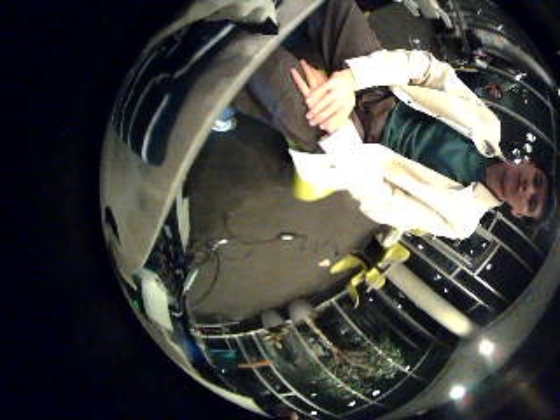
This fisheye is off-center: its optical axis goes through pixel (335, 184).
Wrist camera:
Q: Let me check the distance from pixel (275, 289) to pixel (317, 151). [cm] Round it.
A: 216
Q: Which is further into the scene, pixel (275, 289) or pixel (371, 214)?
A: pixel (275, 289)
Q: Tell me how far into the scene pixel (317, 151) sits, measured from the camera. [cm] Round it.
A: 38
